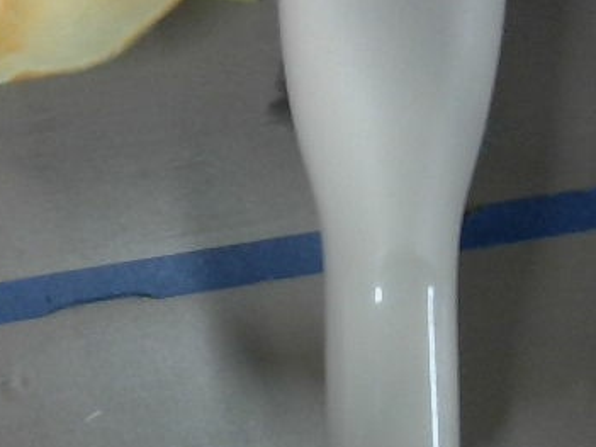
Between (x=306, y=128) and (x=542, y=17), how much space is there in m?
0.07

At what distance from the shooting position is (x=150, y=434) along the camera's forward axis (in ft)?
0.62

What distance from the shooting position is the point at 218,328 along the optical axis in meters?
0.19

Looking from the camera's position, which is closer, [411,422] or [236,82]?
[411,422]

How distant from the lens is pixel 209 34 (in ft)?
0.59

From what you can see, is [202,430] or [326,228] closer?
[326,228]

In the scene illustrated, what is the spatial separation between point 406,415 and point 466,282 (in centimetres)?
5.8

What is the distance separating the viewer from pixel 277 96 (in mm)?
182

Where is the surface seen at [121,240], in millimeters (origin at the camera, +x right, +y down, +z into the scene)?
(-41, 4, 186)

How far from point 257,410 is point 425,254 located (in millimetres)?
75

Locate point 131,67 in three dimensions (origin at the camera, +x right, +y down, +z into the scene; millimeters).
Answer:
(-38, -35, 182)

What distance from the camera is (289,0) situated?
13.6cm

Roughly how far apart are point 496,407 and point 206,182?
8.7 centimetres

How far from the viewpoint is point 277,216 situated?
0.603 ft

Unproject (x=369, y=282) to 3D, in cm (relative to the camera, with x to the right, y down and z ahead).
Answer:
(1.2, 1.0, 13.4)

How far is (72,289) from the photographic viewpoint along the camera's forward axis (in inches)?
7.38

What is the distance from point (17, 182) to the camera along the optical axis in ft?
0.61

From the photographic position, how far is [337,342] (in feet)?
0.45

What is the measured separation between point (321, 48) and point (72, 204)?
8.1 centimetres

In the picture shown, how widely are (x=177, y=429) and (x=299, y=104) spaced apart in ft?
0.30
